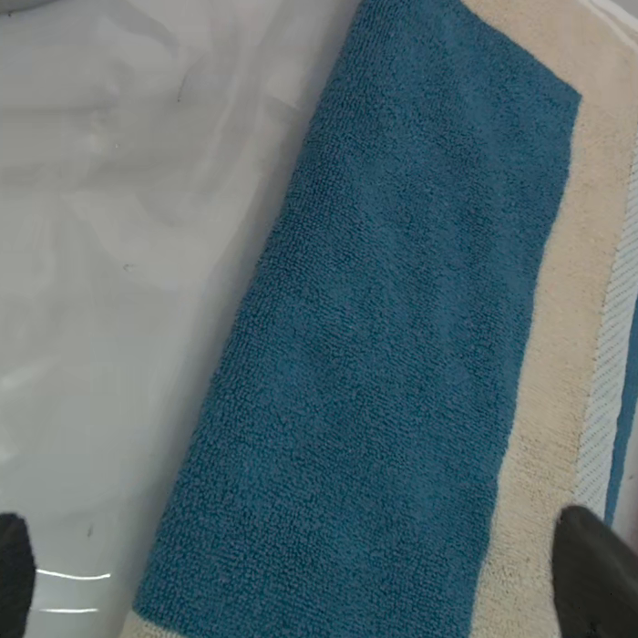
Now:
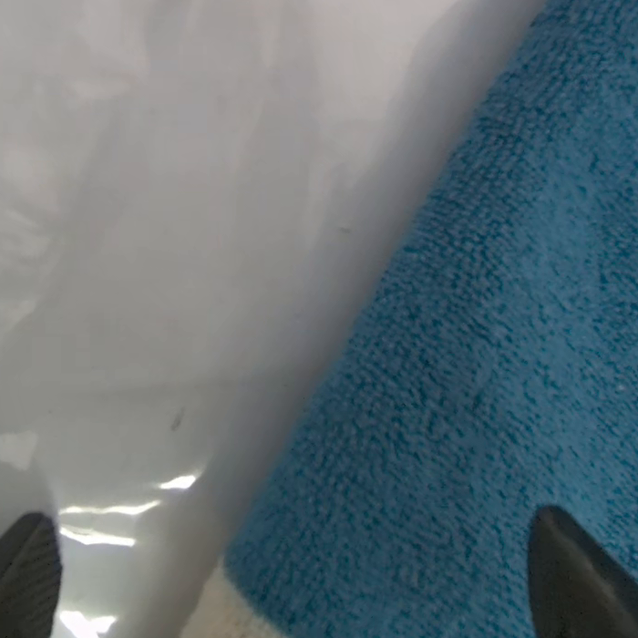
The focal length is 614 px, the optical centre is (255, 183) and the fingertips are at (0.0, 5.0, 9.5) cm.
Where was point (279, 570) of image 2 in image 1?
[152, 593]
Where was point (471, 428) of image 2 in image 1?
[249, 493]
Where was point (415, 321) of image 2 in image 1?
[205, 443]
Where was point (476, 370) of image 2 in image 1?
[242, 461]
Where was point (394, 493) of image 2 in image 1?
[206, 537]
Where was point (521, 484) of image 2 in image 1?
[289, 519]
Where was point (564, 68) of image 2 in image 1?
[263, 290]
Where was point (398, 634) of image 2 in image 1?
[227, 617]
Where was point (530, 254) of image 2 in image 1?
[265, 391]
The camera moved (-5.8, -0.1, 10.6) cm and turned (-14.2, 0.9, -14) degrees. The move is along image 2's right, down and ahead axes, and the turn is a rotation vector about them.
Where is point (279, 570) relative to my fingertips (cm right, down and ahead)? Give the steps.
Match in image 1: (152, 593)
Lens distortion: small, but non-square pixels can throw off triangulation
Depth by eye ≈ 10.5 cm
Right of the camera ≈ 0.4 cm
Down from the camera ≈ 6.2 cm
From the fingertips = (right, down, depth) − fingertips = (0.4, 6.2, 10.5) − (0.0, 5.0, 9.5) = (0.4, 1.2, 1.0) cm
Would closing now pinch that exact spot? maybe
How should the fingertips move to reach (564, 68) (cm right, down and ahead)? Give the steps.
Match in image 1: (263, 290)
Lens distortion: small
With the camera's turn undone = (263, 290) rotated by (14.2, -0.9, 14) degrees = (246, 136)
Disparity in x = 246 − 564 = -318 px
Pixels from centre = 246 − 255 = -9 px
Depth = (focal length × move right − pixels from centre × move ahead) ÷ disparity = (614 × (-5.8) − (-9) × 10.6) ÷ (-318) = (-3561.2 − (-95.4)) ÷ (-318) = -3465.8 ÷ (-318) = 10.9 cm
Right of the camera = (x − centre x) × depth ÷ focal length = (564 − 255) × 10.9 ÷ 614 = 5.5 cm
Down from the camera = (y − centre y) × depth ÷ focal length = (68 − 183) × 10.9 ÷ 614 = -2.0 cm
From the fingertips = (right, down, depth) − fingertips = (5.5, -2.0, 10.9) − (0.0, 5.0, 9.5) = (5.5, -7.0, 1.4) cm
Would closing now pinch that exact spot? no
